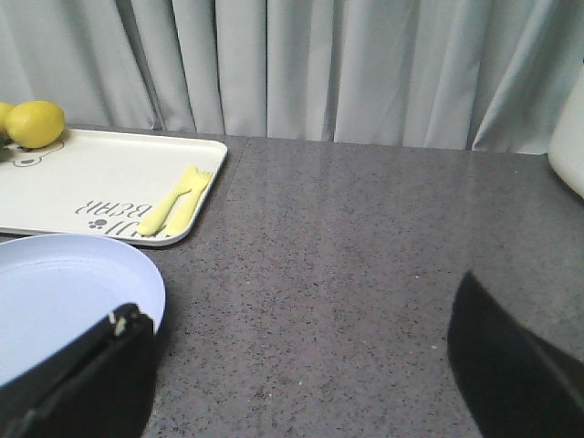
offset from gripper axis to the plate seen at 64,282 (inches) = 9 left, 6 down
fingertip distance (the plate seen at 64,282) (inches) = 15
